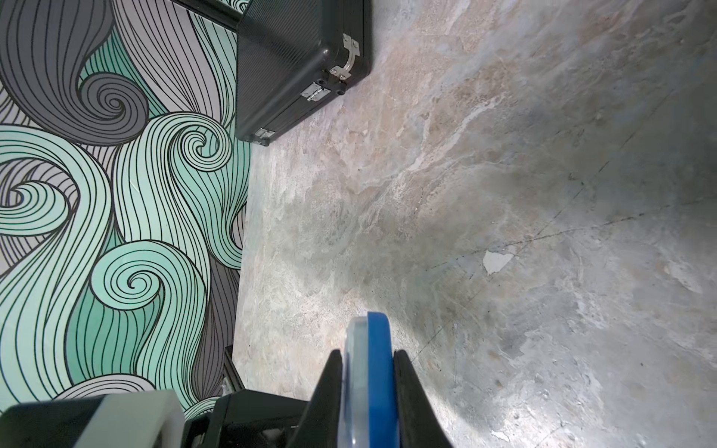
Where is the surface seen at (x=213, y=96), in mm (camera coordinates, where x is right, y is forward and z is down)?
(-339, 568, -264)

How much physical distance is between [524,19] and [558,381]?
0.720 feet

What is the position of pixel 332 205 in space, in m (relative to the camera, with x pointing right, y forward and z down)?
(-0.040, 0.324, -0.019)

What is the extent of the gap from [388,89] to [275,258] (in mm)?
317

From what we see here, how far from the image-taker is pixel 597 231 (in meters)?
0.141

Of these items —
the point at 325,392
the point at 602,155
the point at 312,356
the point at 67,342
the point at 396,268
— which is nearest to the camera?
the point at 325,392

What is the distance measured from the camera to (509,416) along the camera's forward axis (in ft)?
0.545

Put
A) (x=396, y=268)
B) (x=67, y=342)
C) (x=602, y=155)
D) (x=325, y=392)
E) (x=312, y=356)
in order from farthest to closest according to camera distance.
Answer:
(x=67, y=342) → (x=312, y=356) → (x=396, y=268) → (x=602, y=155) → (x=325, y=392)

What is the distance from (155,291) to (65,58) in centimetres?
42.0

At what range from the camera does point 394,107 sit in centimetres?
25.5

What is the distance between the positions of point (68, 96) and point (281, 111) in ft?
1.341

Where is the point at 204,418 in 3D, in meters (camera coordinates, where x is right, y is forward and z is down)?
(-0.093, 0.147, 0.108)

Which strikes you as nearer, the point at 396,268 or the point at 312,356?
the point at 396,268

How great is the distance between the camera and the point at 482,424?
0.583ft

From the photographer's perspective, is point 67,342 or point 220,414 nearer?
point 220,414

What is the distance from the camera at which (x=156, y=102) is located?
50.8 cm

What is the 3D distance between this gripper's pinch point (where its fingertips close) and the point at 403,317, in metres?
0.146

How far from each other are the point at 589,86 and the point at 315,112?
310 millimetres

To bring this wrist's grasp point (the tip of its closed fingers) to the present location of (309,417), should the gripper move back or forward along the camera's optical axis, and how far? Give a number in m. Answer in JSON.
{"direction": "back", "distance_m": 0.031}

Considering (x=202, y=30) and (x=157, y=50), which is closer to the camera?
(x=157, y=50)

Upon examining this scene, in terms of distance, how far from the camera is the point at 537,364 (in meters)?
0.157

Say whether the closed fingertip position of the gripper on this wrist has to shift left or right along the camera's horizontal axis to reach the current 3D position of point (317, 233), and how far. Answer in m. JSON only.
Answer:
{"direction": "left", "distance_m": 0.063}

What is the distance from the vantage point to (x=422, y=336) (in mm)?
217

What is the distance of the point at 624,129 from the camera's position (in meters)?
0.135

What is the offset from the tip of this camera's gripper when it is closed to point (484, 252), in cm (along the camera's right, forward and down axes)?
(8.8, 8.9, -3.0)

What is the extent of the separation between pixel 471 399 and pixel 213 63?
2.353 ft

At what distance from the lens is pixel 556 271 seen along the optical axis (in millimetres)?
153
